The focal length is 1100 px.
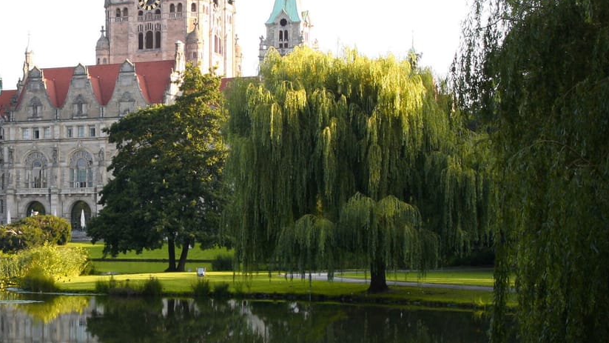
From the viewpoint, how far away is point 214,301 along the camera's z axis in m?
32.3

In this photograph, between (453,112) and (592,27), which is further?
(453,112)

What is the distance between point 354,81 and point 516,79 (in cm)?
1971

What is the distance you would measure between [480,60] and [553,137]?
107 inches

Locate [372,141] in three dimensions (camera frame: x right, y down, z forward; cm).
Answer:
(170, -76, 2840)

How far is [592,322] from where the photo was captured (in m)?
8.60

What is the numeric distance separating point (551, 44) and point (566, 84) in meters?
0.39

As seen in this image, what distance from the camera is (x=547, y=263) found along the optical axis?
8.77m

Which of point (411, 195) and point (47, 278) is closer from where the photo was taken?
point (411, 195)

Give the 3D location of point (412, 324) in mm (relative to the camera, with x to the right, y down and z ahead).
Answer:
(2435, 3472, 25228)

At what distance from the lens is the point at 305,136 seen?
28.9 metres

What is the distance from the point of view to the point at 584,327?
8588mm

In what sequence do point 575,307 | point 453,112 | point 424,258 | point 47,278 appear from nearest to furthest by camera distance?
point 575,307
point 453,112
point 424,258
point 47,278

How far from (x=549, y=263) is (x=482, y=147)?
3555 mm

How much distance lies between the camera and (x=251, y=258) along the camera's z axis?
29.4 m

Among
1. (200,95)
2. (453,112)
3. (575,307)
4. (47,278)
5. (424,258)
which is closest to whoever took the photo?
(575,307)

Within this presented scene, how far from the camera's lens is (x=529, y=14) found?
1032cm

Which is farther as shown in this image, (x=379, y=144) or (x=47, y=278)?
(x=47, y=278)

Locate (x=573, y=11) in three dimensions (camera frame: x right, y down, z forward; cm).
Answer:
(234, -139, 1008)

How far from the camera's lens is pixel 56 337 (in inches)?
889

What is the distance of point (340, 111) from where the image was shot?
95.1ft

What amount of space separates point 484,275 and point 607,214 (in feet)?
108

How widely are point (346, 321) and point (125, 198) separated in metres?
19.9
